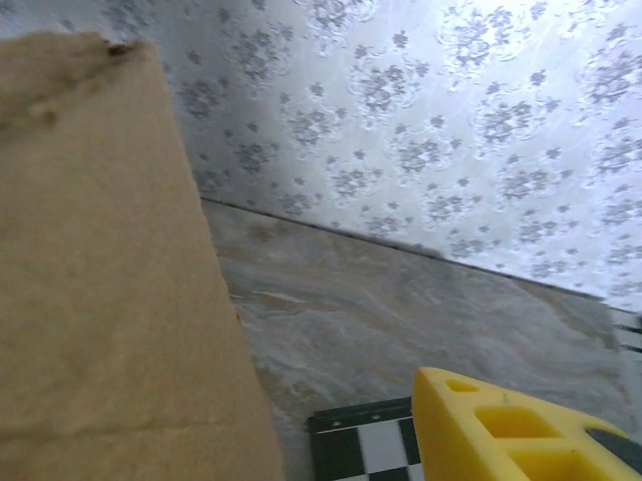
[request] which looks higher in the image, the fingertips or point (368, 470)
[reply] the fingertips
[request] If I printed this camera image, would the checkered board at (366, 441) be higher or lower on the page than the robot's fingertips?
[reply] lower
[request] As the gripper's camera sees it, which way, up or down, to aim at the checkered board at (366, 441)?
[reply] down
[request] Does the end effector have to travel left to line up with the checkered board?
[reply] no
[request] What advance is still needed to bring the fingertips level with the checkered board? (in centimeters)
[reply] 18.1
